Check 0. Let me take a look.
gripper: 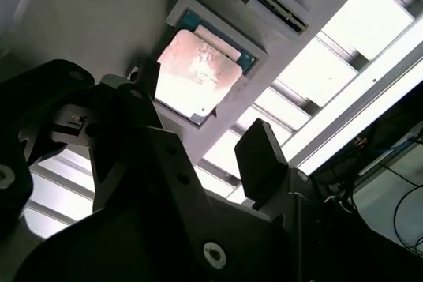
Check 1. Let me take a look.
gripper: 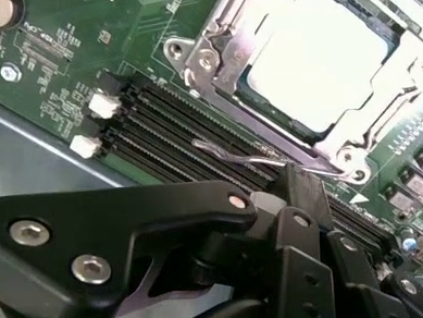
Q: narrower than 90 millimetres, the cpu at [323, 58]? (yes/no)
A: yes
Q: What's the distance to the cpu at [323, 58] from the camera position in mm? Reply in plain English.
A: Measured from the camera, the cpu at [323, 58] is 162 millimetres away.
